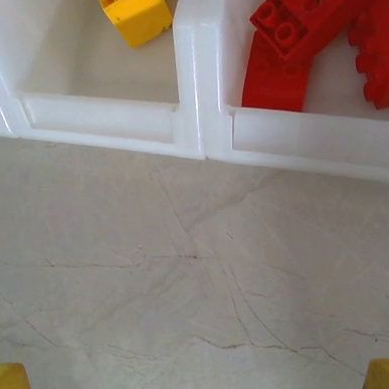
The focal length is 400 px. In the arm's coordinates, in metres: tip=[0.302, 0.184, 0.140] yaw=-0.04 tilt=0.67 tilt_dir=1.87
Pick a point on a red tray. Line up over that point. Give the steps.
Red tray: at (335, 152)
Where the gripper would land: (254, 336)
Error right in the image ~ 0.044 m
Error up in the image ~ 0.085 m
Image right, in the arm's axes = (cos(yaw), sin(yaw)) = (cos(-0.04), sin(-0.04)) = (0.999, -0.040)
Image up, in the arm's axes = (-sin(yaw), cos(yaw)) = (0.040, 0.999)
Move = error right * image right + error up * image up = 0.044 * (0.999, -0.040) + 0.085 * (0.040, 0.999) = (0.047, 0.083) m
Target = tip + move = (0.302, 0.184) + (0.047, 0.083) = (0.349, 0.267) m
Distance to move = sqrt(0.047**2 + 0.083**2) = 0.095 m
Lined up to begin with (within 0.02 m)? 0.095 >= 0.02, so no
